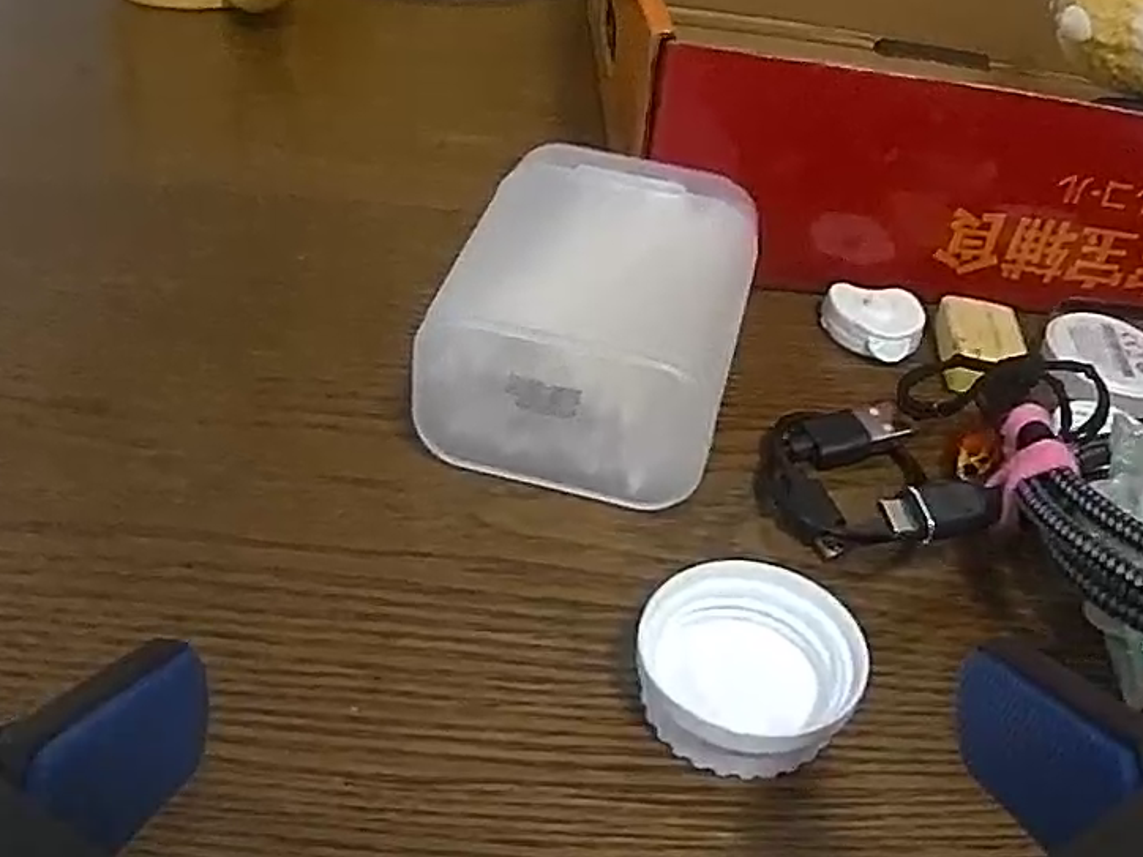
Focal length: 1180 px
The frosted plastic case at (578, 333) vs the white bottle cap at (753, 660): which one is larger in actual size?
The frosted plastic case.
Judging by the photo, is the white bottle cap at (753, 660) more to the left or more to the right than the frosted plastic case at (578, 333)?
Right.
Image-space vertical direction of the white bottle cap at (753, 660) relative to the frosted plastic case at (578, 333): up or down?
Down.
